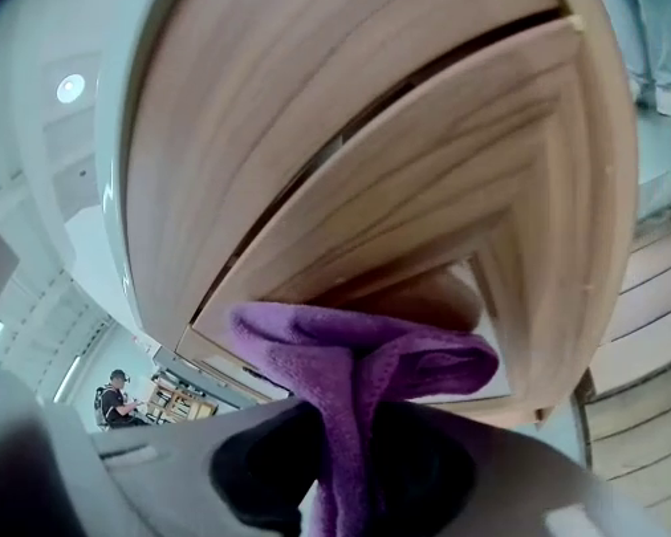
Does the surface at x=291, y=251 sit beyond the 230 mm mark from the camera? No.
I'd like to know the distance between the surface at x=320, y=298 and the surface at x=222, y=316. [millimetres] A rough figure will do. Reply in plain English. About 98 mm, straight-line.
is the surface at x=320, y=298 further away than 300 mm from cam No.
What's the camera depth reading for the surface at x=318, y=273? [millimetres] A rough figure will do. Reply in plain English. That's 101 mm.
Give an estimate of the distance between the surface at x=208, y=264 and the surface at x=318, y=273. [millimetres] A rough figure will do. Reply in plain English. I'd say 72 mm.
